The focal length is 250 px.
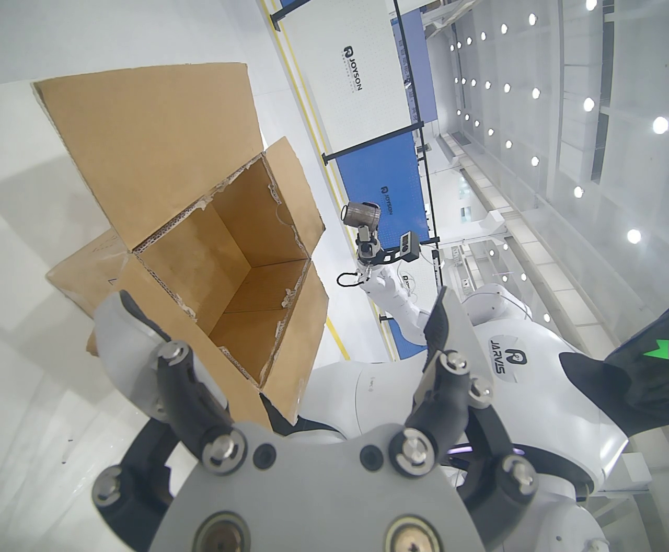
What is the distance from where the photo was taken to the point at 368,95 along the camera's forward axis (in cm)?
247.6

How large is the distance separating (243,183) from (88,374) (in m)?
0.372

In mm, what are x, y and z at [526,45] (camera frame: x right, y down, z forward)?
(4003, -4544, 4309)

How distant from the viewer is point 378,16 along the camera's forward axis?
207.4 centimetres

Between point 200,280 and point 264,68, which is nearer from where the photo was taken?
point 200,280

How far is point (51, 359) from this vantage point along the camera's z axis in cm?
27.1

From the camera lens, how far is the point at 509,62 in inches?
191.37

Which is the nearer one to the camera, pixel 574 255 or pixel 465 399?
pixel 465 399

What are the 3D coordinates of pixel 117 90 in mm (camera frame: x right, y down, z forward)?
(-145, -136, 165)

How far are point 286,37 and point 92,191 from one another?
326.5 centimetres

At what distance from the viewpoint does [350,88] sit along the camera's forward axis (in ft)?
8.163

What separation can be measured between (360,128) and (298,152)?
79.6 centimetres

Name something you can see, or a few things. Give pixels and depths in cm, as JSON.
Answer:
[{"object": "box", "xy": [246, 250], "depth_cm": 56.9}]

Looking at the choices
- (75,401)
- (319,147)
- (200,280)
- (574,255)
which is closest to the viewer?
(75,401)

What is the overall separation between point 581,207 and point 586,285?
1447 mm

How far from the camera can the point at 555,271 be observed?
4.907m

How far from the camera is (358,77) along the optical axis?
94.89 inches

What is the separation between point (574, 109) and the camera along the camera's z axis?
3898mm
